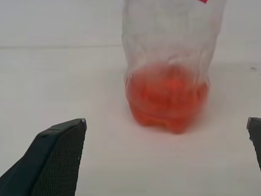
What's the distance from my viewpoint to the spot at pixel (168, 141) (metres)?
About 0.169 m.
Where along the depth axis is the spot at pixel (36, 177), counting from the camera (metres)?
About 0.062 m.
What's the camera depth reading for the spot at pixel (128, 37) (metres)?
About 0.149 m.
